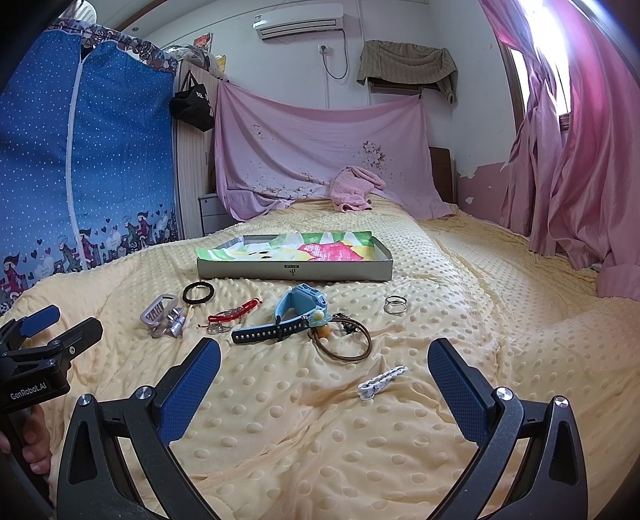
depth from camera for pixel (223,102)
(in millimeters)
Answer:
1576
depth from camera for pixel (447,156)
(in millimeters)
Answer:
1639
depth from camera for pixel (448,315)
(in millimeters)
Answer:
282
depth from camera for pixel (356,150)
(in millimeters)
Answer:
1712
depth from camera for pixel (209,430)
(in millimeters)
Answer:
136
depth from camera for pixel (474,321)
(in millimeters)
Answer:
278
